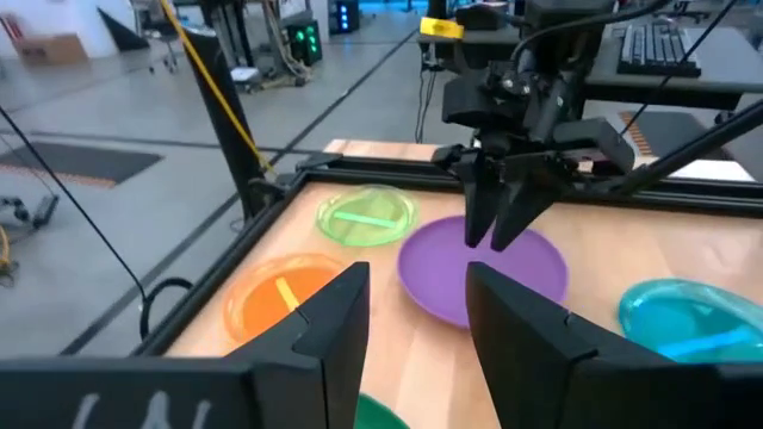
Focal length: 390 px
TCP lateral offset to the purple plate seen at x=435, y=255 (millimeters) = 55 to the right
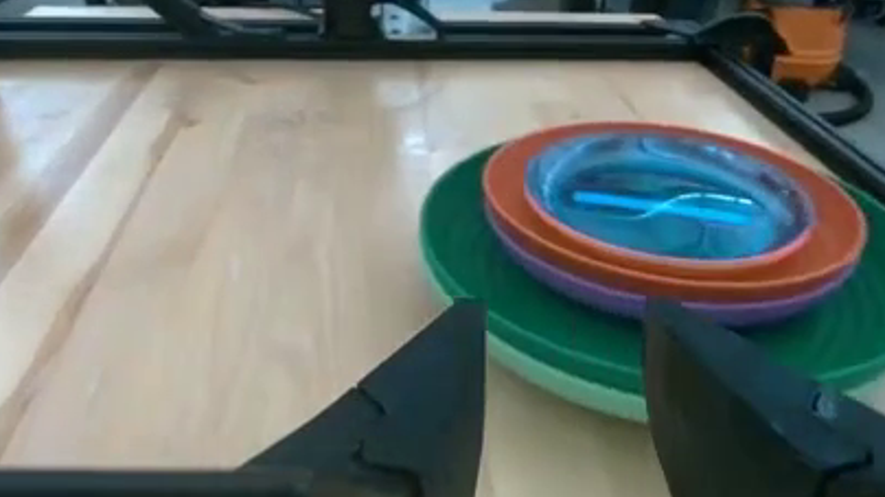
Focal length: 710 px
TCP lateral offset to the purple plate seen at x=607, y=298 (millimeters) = 42 to the right
